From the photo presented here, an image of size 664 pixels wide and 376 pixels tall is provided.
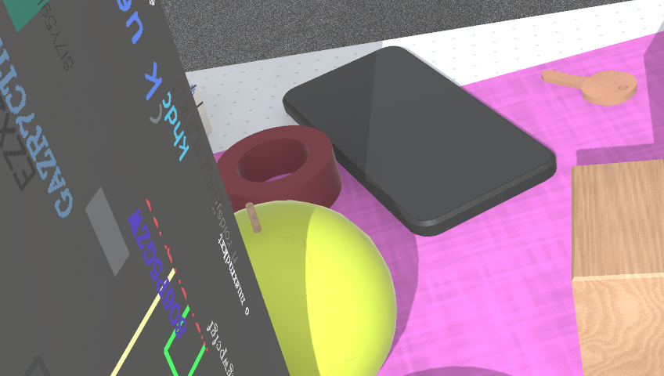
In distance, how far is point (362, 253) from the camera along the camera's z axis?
340 millimetres

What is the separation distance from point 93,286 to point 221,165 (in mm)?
266

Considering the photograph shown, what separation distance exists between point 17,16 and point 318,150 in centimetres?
28.3

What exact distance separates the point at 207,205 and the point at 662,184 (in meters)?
0.17

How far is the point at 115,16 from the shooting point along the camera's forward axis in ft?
0.70

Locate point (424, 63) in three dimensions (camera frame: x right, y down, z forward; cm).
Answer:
(4.5, -6.1, 52.5)

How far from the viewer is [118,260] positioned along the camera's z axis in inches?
8.35

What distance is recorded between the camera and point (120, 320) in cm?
21.2

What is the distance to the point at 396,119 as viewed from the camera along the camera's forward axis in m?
0.49

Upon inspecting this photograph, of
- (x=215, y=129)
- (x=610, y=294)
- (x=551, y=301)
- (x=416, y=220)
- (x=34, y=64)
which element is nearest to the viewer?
(x=34, y=64)

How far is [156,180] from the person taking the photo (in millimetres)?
226

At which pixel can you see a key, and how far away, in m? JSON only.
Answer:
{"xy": [597, 85], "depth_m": 0.482}

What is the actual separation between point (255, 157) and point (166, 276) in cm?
25.0

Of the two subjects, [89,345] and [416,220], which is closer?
[89,345]

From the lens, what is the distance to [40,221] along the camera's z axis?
188 mm

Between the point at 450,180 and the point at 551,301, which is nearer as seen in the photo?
the point at 551,301

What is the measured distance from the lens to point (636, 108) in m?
0.47

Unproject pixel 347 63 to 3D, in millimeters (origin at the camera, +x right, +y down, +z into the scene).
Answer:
(8, -62, 540)
